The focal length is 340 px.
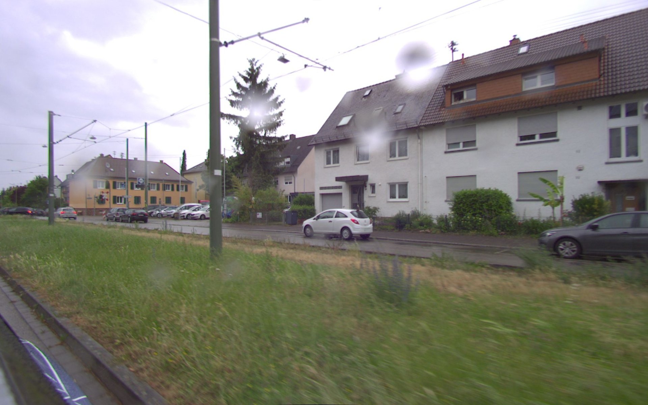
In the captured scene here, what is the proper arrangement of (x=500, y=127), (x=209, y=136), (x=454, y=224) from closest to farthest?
(x=209, y=136) < (x=500, y=127) < (x=454, y=224)

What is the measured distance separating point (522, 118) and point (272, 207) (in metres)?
20.7

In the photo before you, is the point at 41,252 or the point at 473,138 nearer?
the point at 41,252

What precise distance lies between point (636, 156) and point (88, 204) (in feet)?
232

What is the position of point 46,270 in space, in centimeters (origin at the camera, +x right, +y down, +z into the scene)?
(-524, 128, 646)

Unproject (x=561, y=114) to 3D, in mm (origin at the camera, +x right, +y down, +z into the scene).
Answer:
(12047, -4205, 16764)

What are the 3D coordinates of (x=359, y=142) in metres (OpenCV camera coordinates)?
(3.02, -4.20, 24.79)

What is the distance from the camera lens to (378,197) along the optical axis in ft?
77.8

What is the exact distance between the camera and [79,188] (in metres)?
62.3

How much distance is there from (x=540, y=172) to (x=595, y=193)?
8.05 ft

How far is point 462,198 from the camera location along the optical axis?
1782 centimetres

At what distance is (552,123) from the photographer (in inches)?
671

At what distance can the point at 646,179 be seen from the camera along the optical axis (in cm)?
1417

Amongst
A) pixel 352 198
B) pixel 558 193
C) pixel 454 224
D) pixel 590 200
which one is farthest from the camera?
pixel 352 198

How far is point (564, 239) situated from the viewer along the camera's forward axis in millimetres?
10309

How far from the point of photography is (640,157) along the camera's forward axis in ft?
49.0

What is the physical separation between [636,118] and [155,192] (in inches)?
2830

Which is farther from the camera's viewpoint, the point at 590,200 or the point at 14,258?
the point at 590,200

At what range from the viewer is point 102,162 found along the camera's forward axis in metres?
65.1

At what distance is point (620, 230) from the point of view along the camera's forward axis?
946cm

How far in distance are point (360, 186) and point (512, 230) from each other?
11260mm

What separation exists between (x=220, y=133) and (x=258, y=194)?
77.8 ft
